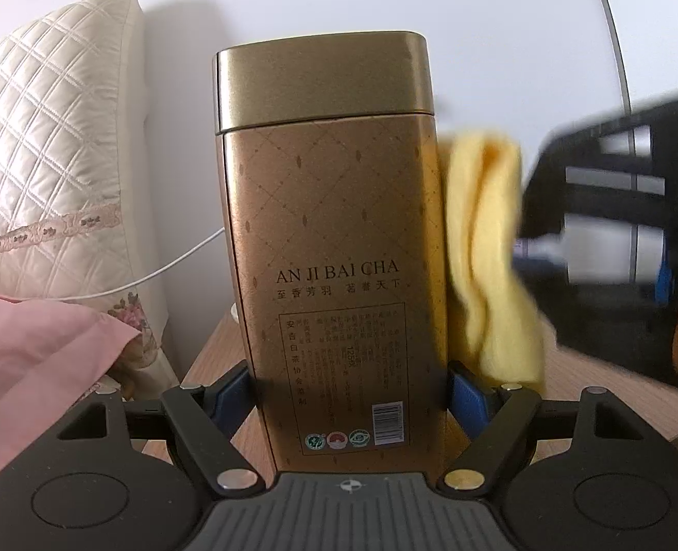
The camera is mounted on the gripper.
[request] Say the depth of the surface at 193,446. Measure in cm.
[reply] 7.2 cm
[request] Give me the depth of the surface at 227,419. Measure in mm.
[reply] 106 mm
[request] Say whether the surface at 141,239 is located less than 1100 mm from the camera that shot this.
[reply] yes
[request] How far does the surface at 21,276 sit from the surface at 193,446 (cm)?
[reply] 66.6 cm
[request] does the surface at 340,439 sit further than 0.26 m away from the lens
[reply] no
